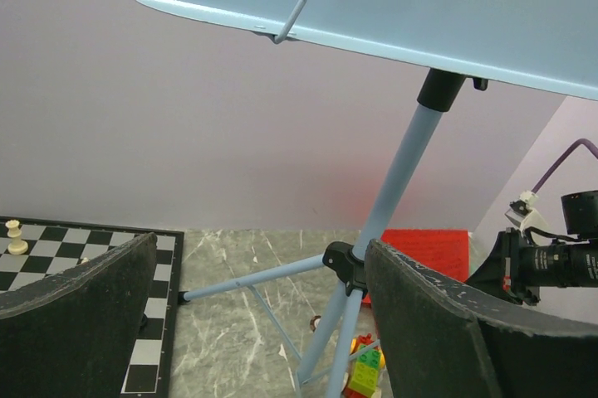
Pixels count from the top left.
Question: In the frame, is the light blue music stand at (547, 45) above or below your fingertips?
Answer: Above

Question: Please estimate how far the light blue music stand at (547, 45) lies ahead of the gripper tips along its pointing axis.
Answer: 11.7 cm

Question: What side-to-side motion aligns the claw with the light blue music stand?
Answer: Right by 16.0 cm

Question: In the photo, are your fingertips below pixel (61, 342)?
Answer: No

